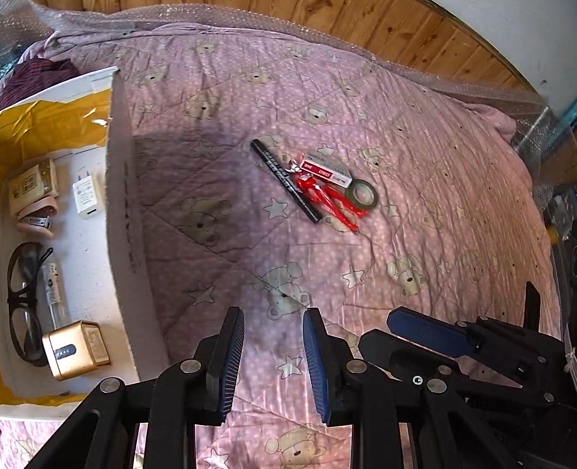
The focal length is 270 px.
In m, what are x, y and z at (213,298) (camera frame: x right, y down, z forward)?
(-0.077, 0.067, 0.266)

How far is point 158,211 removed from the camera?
28.3cm

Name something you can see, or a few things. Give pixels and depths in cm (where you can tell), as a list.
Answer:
- quilt (404, 255): 35.4 cm
- white cardboard box (121, 211): 18.1 cm
- gold power bank (74, 350): 16.5 cm
- white charger (85, 195): 24.2 cm
- striped cloth (39, 73)
- tan packet (30, 185)

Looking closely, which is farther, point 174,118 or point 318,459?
point 174,118

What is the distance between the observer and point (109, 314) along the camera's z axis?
0.228 meters

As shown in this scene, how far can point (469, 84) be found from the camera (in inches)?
21.98

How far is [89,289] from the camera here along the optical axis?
22.9 cm

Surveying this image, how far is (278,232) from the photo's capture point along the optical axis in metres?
0.315

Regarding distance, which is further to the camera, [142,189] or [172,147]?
[172,147]

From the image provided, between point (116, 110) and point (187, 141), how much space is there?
13.7 cm

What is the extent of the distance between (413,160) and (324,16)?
1.198 feet

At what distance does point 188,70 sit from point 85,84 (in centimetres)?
22.8

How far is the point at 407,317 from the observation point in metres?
0.152

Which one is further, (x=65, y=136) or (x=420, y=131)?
(x=420, y=131)

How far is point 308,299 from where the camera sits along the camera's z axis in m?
0.295

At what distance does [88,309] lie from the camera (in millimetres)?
221

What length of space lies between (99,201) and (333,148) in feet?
1.081

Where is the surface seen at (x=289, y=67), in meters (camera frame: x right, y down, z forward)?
(0.006, -0.321, 0.447)
